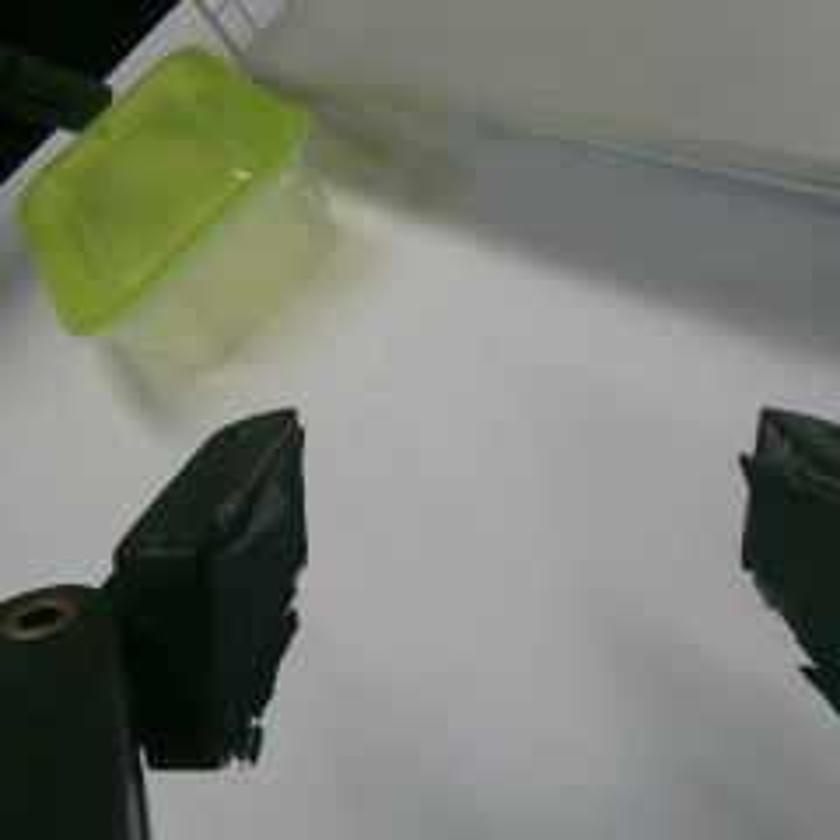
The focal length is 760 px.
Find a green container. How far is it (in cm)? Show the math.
Position in the image: (176, 194)
Edge pixels: (69, 331), (294, 106)
Span in the image = sqrt((294 - 69)^2 + (331 - 106)^2) = 318 px
True span: about 11.5 cm
Distance from the camera = focal length * true span / span in the image = 760 * 11.5 / 318 = 27.5 cm
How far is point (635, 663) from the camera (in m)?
0.172
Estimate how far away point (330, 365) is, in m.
0.267
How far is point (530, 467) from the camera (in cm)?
21.0
